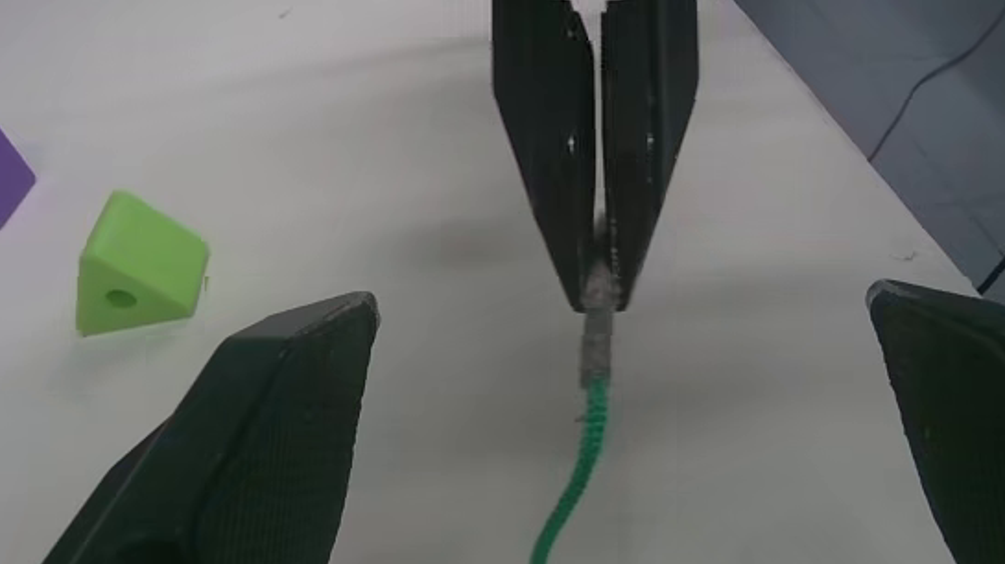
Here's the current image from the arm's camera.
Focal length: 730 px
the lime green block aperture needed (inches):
1.4
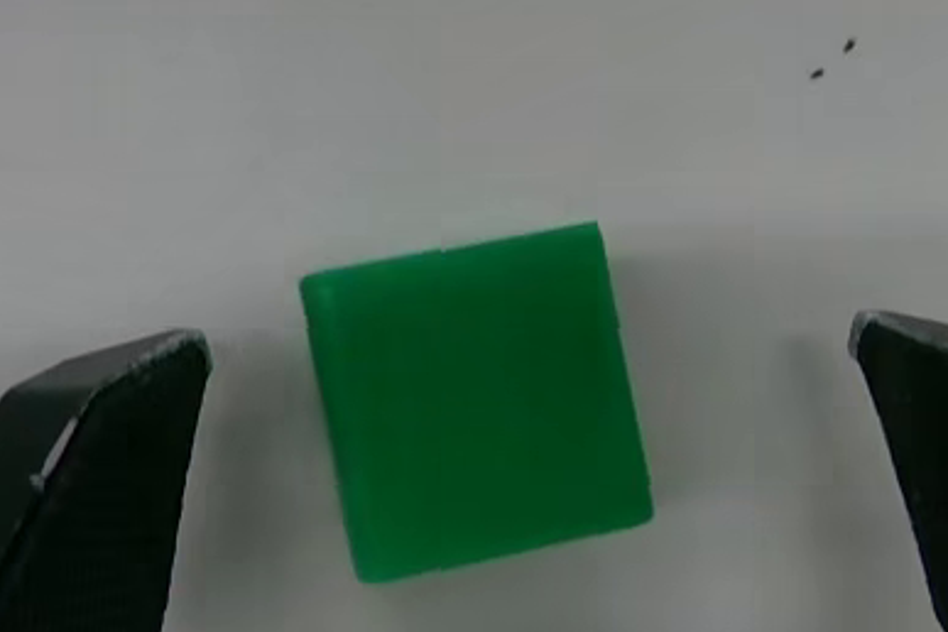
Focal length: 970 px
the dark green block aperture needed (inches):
1.1
